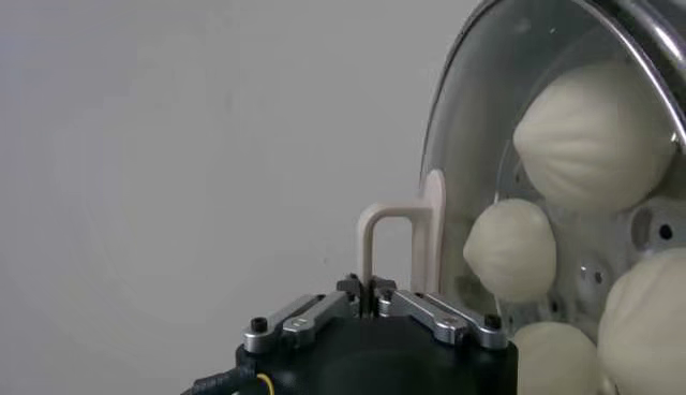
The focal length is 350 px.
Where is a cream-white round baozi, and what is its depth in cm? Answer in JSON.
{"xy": [508, 252], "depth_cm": 24.6}
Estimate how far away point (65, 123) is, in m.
0.500
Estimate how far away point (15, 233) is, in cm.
51.6
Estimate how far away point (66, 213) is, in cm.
51.2
